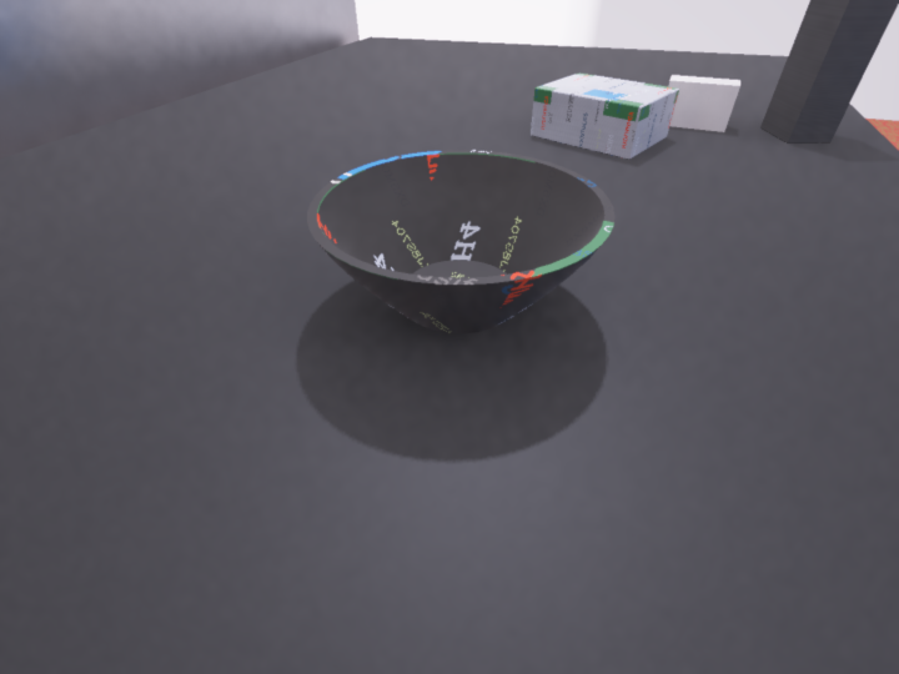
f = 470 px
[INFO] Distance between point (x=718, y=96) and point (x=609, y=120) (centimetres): 14
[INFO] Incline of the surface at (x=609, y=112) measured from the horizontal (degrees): 90
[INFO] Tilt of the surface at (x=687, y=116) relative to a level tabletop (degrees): 90
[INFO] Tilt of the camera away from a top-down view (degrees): 50
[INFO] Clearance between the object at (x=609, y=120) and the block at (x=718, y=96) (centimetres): 3
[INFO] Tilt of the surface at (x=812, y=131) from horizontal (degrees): 90
